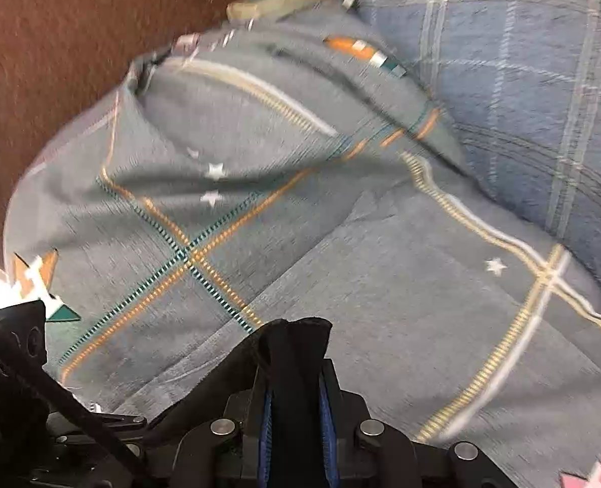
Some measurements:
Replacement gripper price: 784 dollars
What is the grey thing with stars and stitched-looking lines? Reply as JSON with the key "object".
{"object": "patterned fabric"}
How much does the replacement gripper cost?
The replacement gripper costs 784 dollars.
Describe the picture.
A black gripper is in front of rumpled grey fabric patterned with white stars and orange, green, yellow and white lines, with blue checked fabric and a brown surface behind.
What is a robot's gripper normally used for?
It is normally used for grasping and holding objects.
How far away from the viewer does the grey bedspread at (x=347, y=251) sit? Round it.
26 centimeters
